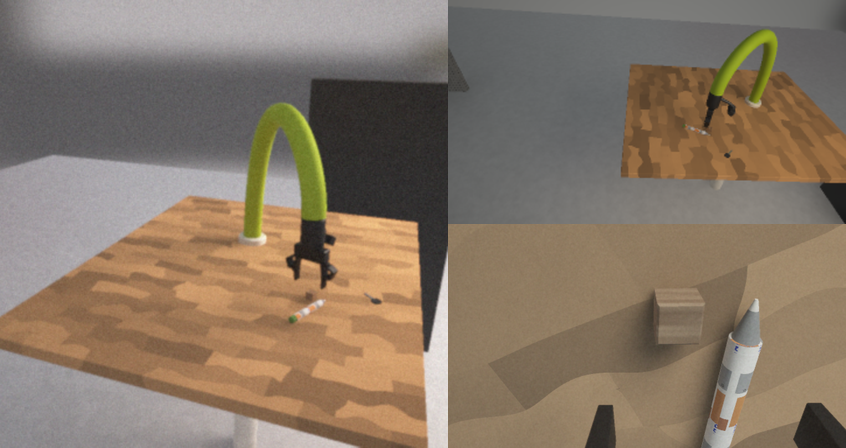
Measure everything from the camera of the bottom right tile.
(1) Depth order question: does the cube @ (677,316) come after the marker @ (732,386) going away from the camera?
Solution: No.
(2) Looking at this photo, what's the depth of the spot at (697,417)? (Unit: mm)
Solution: 179 millimeters.
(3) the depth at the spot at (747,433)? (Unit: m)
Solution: 0.189 meters.
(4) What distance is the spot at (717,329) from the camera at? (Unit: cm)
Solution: 14.8 centimeters.
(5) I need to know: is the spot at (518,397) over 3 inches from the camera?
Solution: Yes.
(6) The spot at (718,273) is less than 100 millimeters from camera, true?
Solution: No.
